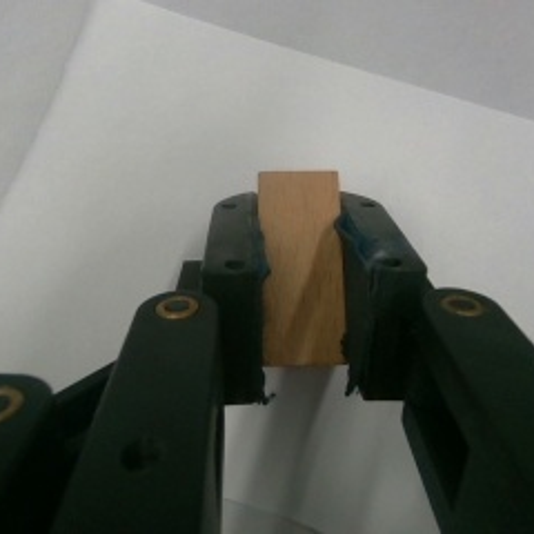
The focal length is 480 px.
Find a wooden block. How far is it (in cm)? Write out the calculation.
Position in the image: (299, 203)
Edges: (298, 171), (304, 364)
Apparent size = √((304 - 298)² + (364 - 171)²) = 193 px
True size ≈ 3.9 cm
Distance = focal length · true size / apparent size = 480 · 3.9 / 193 = 9.7 cm
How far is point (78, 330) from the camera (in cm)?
10.5
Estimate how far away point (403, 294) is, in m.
0.081
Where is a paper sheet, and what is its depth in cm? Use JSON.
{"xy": [532, 208], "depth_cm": 11.3}
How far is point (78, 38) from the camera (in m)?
0.119
